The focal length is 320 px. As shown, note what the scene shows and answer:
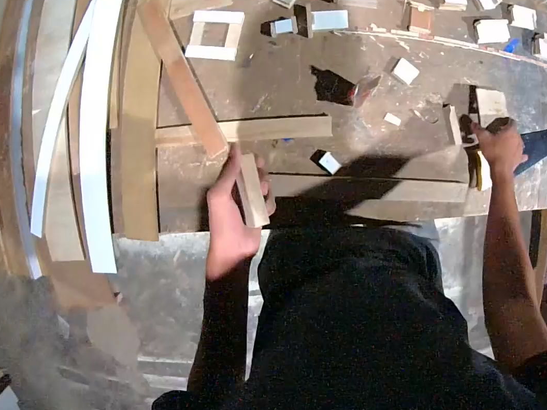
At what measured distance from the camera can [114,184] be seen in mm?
668

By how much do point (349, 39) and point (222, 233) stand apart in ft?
1.569

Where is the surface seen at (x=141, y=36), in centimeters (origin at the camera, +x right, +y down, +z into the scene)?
(-30.6, -35.1, 58.5)

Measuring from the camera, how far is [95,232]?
2.133 ft

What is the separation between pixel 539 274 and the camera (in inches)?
46.39

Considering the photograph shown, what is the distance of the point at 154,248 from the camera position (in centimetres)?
142.8

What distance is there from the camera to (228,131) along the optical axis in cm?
62.9

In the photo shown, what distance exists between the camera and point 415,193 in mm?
621

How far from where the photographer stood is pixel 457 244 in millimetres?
1361

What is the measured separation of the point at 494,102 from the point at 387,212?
329mm

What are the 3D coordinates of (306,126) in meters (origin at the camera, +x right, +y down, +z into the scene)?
(0.063, -0.155, 0.622)

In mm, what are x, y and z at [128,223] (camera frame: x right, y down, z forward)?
(-328, 42, 666)

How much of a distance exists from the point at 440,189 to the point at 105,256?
2.500 feet

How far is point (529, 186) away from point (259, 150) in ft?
2.103

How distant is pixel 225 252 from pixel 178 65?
0.429 m

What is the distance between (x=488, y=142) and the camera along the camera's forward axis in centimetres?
47.0

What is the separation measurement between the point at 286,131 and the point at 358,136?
14.5 cm

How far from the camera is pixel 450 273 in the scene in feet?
4.602
